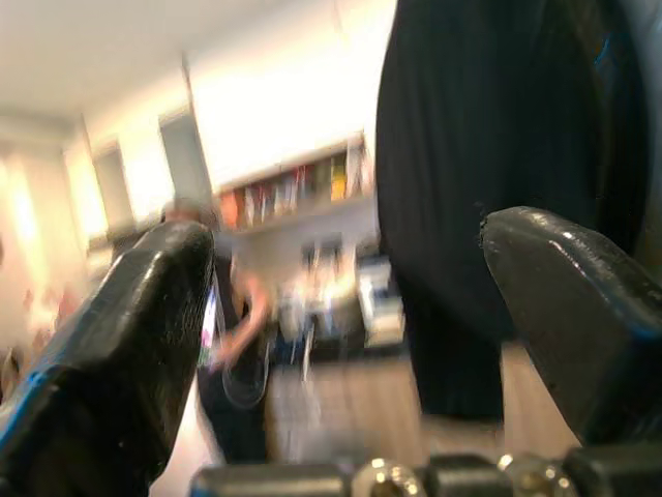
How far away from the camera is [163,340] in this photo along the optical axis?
68 millimetres

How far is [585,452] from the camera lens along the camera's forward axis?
6.1cm

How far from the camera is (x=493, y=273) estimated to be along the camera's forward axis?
0.10m

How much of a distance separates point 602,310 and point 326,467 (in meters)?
0.05

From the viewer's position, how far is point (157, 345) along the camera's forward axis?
0.216ft

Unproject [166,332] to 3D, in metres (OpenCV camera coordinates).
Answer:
(-0.027, 0.015, 0.069)

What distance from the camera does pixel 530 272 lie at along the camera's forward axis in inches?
3.25

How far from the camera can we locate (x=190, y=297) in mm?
77

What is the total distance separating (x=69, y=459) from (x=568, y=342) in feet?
0.25

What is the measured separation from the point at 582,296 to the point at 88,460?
0.252 feet

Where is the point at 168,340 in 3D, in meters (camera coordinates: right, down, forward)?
(-0.027, 0.016, 0.069)

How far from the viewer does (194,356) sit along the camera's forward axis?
0.08 m

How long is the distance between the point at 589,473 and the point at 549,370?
0.02m

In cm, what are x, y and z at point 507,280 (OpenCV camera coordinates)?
(3.9, 0.9, 9.2)

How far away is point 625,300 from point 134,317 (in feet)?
0.24

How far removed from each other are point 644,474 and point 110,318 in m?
0.08

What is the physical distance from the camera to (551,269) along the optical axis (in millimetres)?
75

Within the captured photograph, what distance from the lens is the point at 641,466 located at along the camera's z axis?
0.06 metres
